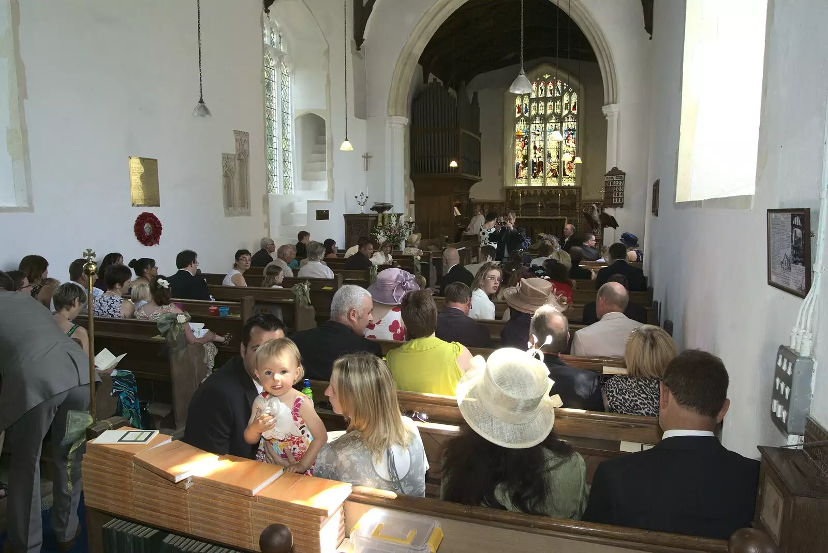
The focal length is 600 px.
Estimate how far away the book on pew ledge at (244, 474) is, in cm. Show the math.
Edges: (193, 480), (283, 472)
True span: about 25.5 cm
Span in the image = sqrt((283 - 193)^2 + (480 - 472)^2) = 90 px
Depth = focal length * true span / span in the image = 600 * 25.5 / 90 = 170.0 cm
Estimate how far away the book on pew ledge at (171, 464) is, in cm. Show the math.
Edges: (134, 461), (219, 457)
True span: about 25.2 cm
Span in the image = sqrt((219 - 134)^2 + (461 - 457)^2) = 85 px
Depth = focal length * true span / span in the image = 600 * 25.2 / 85 = 177.9 cm
